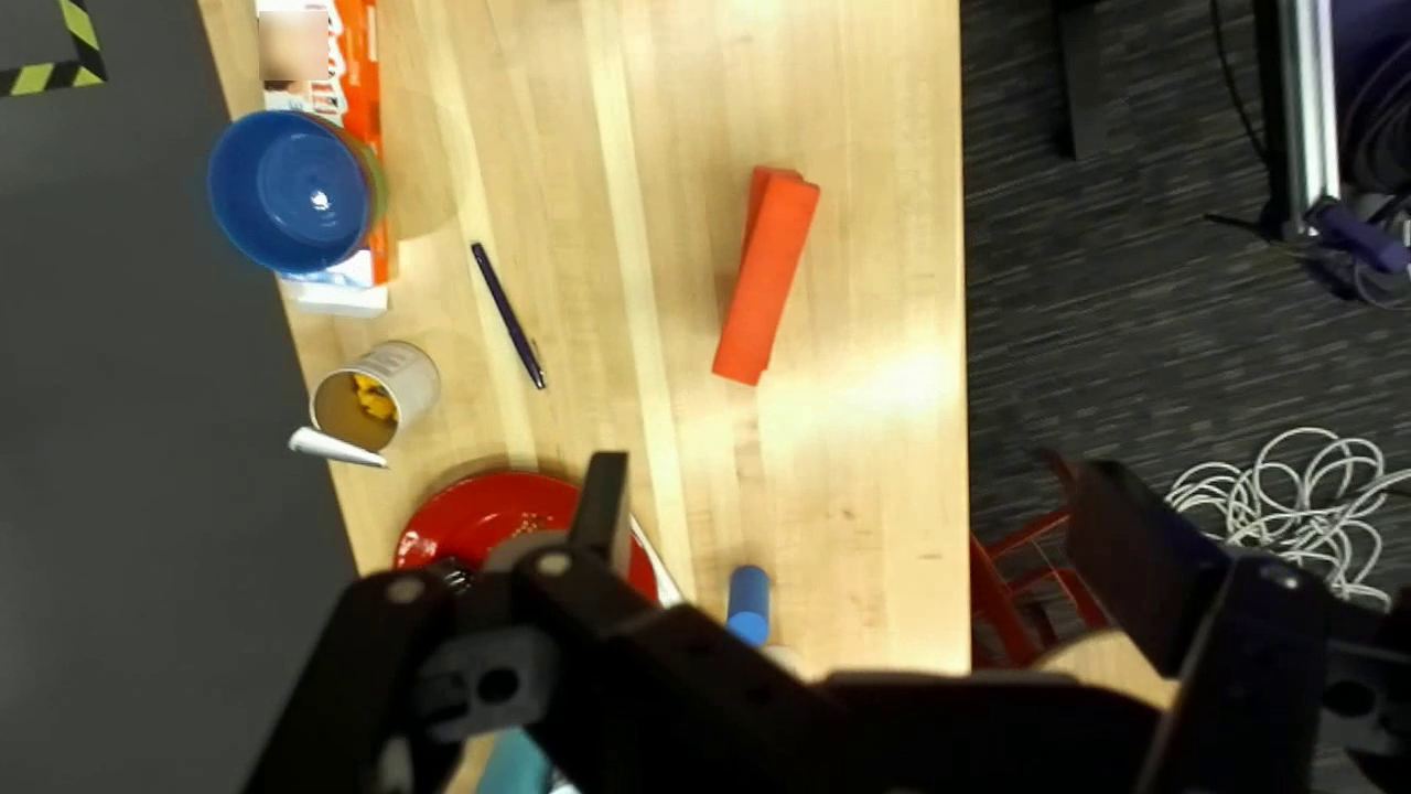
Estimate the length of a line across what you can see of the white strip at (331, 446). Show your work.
Actual size ≈ 7.5 cm
Edges: (290, 436), (384, 459)
Size in pixels = √((384 - 290)² + (459 - 436)²) = 97 px
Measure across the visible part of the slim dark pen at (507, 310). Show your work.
Actual size ≈ 14.0 cm
Edges: (476, 242), (543, 388)
Size in pixels = √((543 - 476)² + (388 - 242)²) = 161 px
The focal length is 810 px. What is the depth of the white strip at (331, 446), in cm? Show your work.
Depth = focal length · actual size / size in pixels = 810 · 7.5 / 97 = 62.6 cm
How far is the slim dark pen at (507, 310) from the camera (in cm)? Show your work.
Depth = focal length · actual size / size in pixels = 810 · 14.0 / 161 = 70.4 cm
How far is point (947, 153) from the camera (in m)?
0.646
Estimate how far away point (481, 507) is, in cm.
76.2
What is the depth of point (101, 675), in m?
2.186
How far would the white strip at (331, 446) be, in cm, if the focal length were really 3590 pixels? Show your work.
Depth = focal length · actual size / size in pixels = 3590 · 7.5 / 97 = 277.6 cm
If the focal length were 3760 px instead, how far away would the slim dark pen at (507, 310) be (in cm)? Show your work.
Depth = focal length · actual size / size in pixels = 3760 · 14.0 / 161 = 327.0 cm
